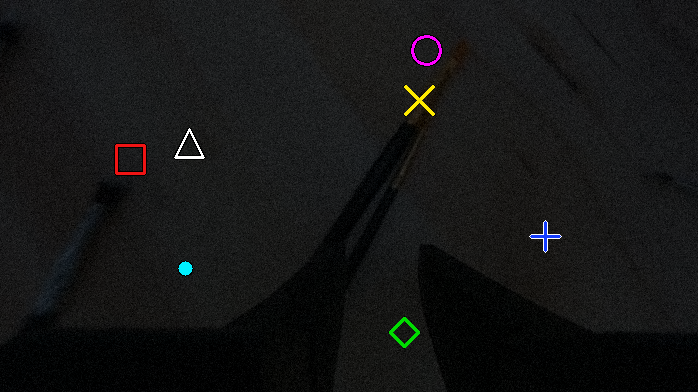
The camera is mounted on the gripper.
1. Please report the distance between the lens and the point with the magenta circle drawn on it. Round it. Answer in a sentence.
It's roughly 14 centimeters from the lens.
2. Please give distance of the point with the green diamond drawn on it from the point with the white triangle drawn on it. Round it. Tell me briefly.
Just about 11 centimeters.
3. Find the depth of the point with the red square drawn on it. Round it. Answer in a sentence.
I'd say 14 centimeters.
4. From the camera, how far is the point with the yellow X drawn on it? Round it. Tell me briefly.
About 14 centimeters from the camera.
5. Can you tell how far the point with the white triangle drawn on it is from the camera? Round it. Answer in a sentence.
The point with the white triangle drawn on it sits about 14 centimeters away.
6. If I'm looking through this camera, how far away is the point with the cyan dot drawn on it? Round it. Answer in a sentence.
It's about 13 centimeters away.
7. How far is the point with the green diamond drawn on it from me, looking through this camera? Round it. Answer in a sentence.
The depth is 13 centimeters.
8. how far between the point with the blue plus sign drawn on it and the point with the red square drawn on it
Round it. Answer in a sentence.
The distance is about 16 centimeters.
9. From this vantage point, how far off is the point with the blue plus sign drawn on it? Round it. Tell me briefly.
Maybe 13 centimeters.
